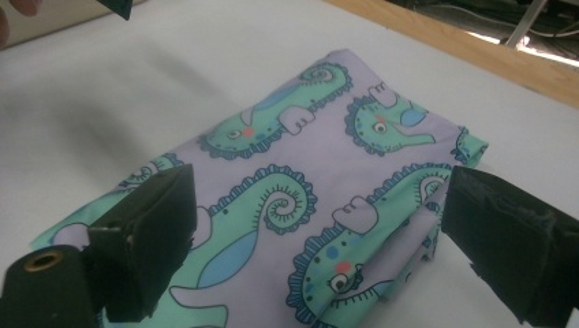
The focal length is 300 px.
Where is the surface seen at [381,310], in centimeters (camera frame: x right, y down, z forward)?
(4.9, 7.7, 15.5)

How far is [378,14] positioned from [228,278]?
0.384 meters

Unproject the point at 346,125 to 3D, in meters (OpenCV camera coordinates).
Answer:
(0.038, -0.025, 0.196)

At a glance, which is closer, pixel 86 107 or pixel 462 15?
pixel 86 107

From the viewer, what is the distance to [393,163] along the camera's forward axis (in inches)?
7.26

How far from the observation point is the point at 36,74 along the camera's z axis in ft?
0.929

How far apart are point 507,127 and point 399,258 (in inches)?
6.35

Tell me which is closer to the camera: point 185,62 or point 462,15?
point 185,62

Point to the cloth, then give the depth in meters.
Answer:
(307, 205), 0.164 meters

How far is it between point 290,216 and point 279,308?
0.047 m

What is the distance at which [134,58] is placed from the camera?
0.299 metres

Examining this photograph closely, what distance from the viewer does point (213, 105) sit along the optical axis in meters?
0.253

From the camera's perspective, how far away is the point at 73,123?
0.794ft

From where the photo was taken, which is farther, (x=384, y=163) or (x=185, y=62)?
(x=185, y=62)

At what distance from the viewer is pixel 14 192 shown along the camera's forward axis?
0.663ft

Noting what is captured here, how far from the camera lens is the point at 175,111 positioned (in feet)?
0.820

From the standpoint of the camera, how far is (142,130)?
0.236 meters

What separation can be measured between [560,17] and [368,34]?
1804 mm
